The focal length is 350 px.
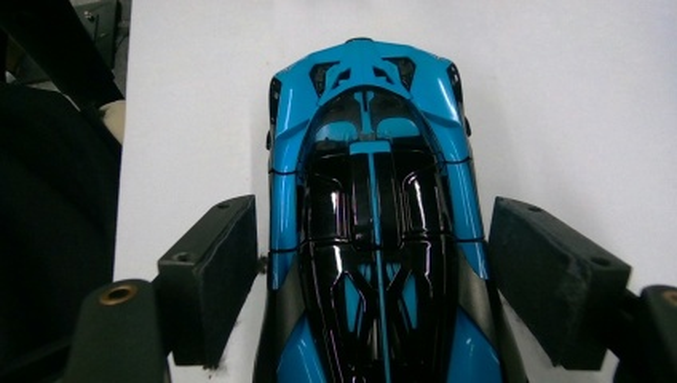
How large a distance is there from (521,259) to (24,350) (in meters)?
0.23

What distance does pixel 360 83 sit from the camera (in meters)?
0.12

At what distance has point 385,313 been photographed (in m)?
0.07

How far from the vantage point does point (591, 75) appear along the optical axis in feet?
0.47

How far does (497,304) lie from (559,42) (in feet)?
0.43

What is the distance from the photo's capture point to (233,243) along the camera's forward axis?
0.267 feet

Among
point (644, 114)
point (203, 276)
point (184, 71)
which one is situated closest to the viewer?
point (203, 276)

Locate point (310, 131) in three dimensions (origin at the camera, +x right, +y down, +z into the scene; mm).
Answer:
(-9, -20, 115)

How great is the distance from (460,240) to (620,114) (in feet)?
0.33

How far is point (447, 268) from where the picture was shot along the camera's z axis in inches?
3.02

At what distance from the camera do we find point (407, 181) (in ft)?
0.32

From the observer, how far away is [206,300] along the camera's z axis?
67 millimetres

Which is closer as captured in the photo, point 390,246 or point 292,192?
point 390,246

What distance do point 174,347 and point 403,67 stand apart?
4.31 inches

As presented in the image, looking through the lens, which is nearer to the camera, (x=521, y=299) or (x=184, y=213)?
(x=521, y=299)

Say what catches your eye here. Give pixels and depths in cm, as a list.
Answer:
- car [376,160]: 9.5 cm

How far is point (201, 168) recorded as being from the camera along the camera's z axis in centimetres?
14.1

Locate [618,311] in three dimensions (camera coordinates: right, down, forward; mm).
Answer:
(51, 22, 62)
